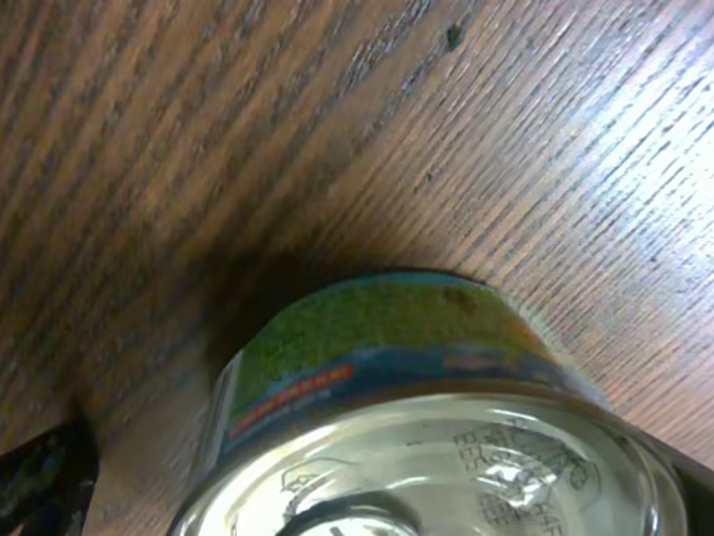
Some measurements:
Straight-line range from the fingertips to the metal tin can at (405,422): 0.04 metres.
